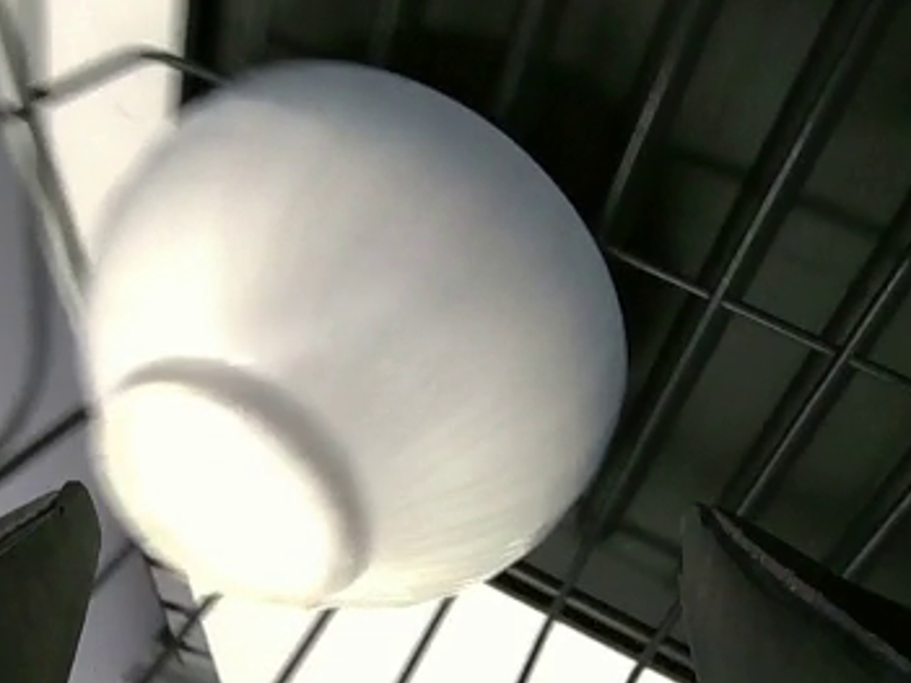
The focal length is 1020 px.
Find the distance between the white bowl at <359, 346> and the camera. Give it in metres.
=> Roughly 0.172 metres.
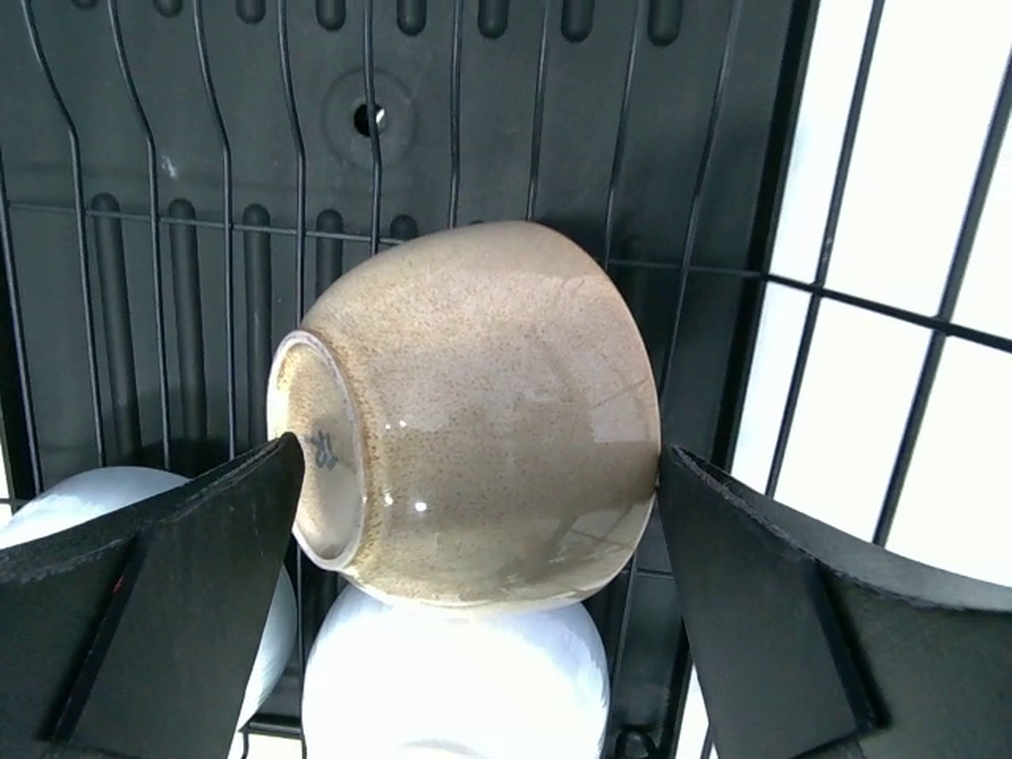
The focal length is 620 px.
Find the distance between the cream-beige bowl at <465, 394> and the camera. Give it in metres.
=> Roughly 0.132 metres.
